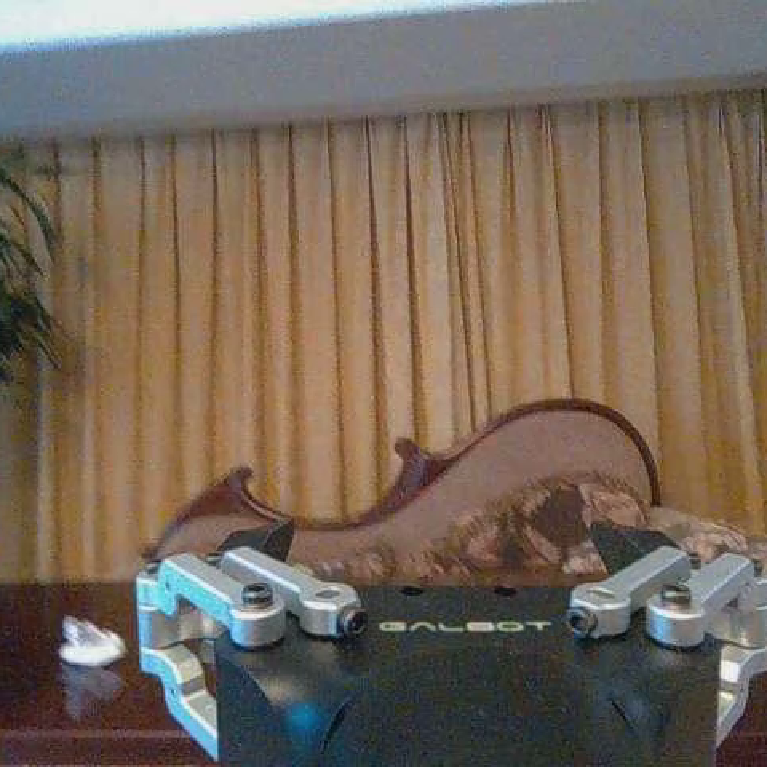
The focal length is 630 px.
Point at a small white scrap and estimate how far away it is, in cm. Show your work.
Position in the image: (91, 646)
Edge pixels: (65, 638), (123, 654)
Span in pixels = sqrt((123 - 65)**2 + (654 - 638)**2) = 60 px
Physical span ~ 5.5 cm
Depth = focal length * physical span / span in pixels = 630 * 5.5 / 60 = 57.8 cm
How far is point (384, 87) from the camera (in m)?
2.396
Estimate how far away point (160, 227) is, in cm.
274.4
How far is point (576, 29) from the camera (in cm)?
202.0
